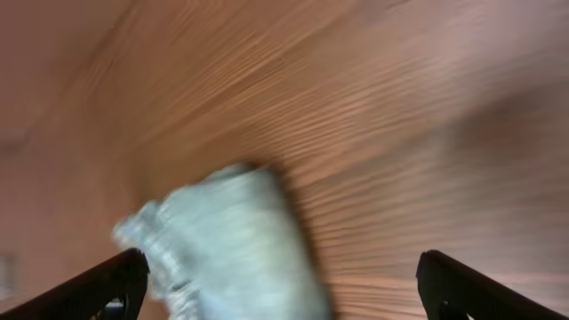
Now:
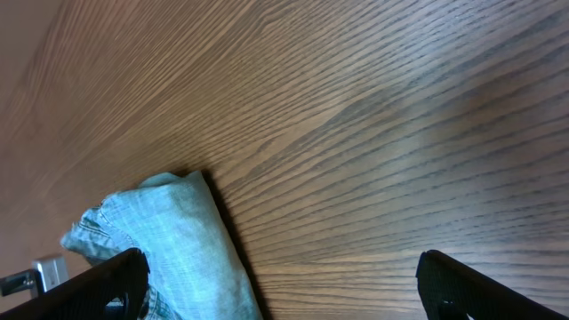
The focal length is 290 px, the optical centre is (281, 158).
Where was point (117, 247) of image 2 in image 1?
[179, 238]
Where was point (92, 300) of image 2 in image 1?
on the gripper
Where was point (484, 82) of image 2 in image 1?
out of view
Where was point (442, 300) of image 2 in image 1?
on the gripper
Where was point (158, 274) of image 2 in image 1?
[223, 271]
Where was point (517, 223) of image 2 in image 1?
out of view
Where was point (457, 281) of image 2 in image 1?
on the gripper
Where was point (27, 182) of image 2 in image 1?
[81, 164]
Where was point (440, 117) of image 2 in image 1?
out of view
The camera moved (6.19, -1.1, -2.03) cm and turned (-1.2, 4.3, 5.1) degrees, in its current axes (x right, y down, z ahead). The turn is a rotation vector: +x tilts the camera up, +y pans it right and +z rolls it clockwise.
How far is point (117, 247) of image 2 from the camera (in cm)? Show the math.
Match in image 1: (179, 238)
Lens distortion: small
Corrected for the turn = (179, 238) rotated by (1.2, -4.3, -5.1) degrees = (162, 244)
Shift in x = 162 − 117 = 45 px
Pixels from centre = 162 − 281 = -119 px
Depth = (focal length × move right − pixels from centre × move ahead) ÷ shift = (290 × 6.19 − (-119) × (-2.03)) ÷ 45 = (1795.1 − 241.57) ÷ 45 = 1553.53 ÷ 45 = 34.5 cm
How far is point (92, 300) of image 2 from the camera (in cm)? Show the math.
Match in image 1: it moves with the camera, so can't triangulate
Depth by eye ≈ 6.9 cm
